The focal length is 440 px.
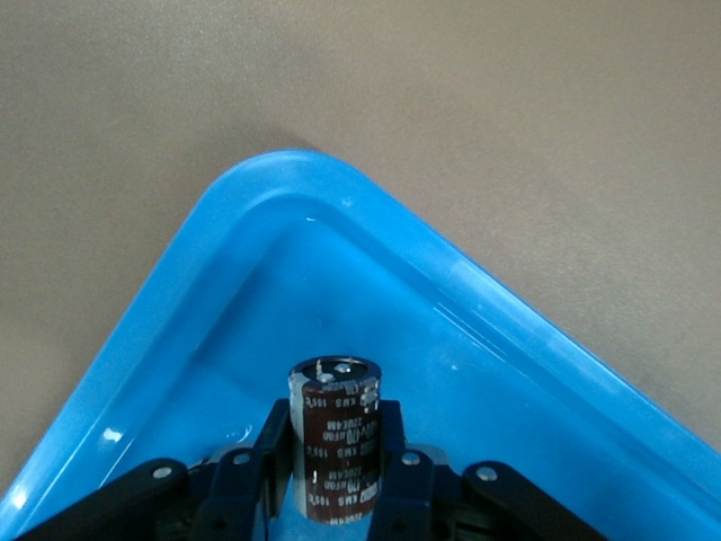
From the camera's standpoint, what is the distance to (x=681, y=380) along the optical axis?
0.18 meters

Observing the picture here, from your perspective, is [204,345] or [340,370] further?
[204,345]

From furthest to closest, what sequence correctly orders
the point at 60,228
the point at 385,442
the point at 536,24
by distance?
the point at 60,228 > the point at 536,24 > the point at 385,442

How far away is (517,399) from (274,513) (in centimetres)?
10.5

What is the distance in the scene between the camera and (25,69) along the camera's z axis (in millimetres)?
158

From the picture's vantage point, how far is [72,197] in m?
0.17

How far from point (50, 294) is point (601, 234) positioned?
22.1 centimetres

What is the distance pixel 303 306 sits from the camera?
0.562ft

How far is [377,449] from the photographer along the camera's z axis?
14.0 cm

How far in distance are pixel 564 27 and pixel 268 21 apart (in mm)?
103

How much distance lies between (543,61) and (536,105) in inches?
0.58

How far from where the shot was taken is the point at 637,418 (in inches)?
5.74

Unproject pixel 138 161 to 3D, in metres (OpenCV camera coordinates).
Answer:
(-0.086, -0.043, 0.164)

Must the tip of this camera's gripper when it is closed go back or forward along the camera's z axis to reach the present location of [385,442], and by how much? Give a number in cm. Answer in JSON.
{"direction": "back", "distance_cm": 3.5}

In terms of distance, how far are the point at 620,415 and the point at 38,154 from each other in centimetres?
23.0

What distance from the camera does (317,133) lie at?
0.526 feet

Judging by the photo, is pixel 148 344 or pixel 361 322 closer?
pixel 148 344

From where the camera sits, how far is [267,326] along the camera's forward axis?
0.568ft

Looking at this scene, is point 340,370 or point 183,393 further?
point 183,393

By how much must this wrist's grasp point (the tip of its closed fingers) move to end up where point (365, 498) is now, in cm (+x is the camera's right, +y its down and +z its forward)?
(1.1, 0.8, -2.8)

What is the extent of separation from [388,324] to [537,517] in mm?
91

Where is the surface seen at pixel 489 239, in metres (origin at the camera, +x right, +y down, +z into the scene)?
(0.048, -0.014, 0.167)

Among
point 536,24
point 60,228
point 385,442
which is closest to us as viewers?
point 385,442

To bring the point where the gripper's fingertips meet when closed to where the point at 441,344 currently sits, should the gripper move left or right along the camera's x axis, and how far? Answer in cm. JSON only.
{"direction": "right", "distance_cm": 4.1}

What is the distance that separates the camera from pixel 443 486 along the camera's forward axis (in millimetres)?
113

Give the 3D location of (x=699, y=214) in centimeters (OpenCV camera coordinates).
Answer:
(12.6, -2.3, 16.3)

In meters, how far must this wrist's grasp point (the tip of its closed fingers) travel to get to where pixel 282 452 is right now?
0.03
